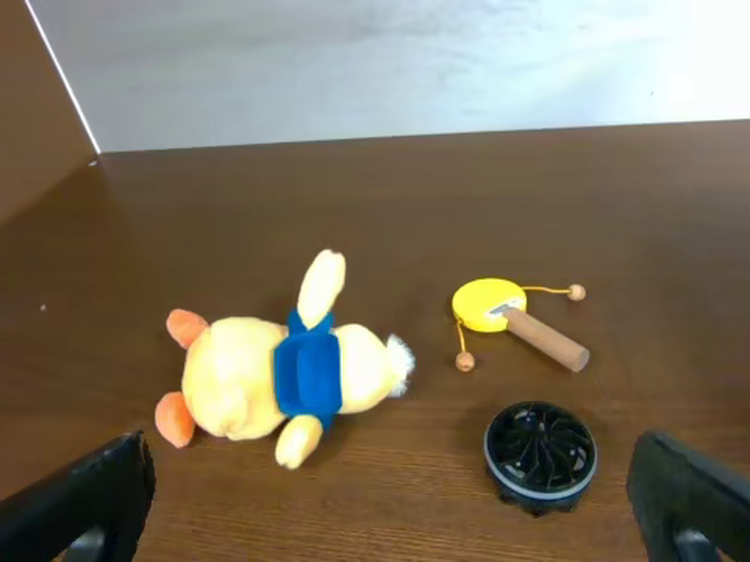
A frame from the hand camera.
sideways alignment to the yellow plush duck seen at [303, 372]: left by 4.6 cm
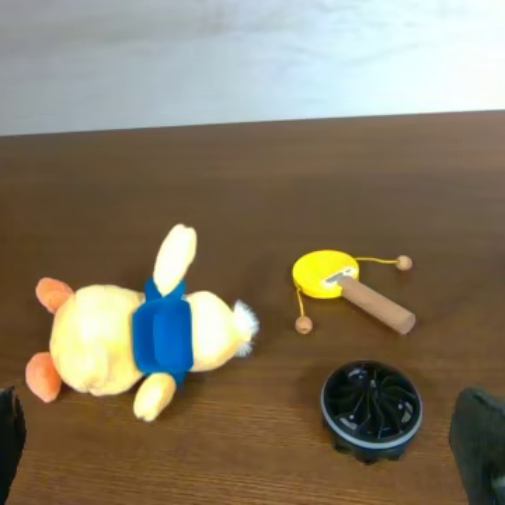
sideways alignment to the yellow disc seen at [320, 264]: right by 6.2 cm
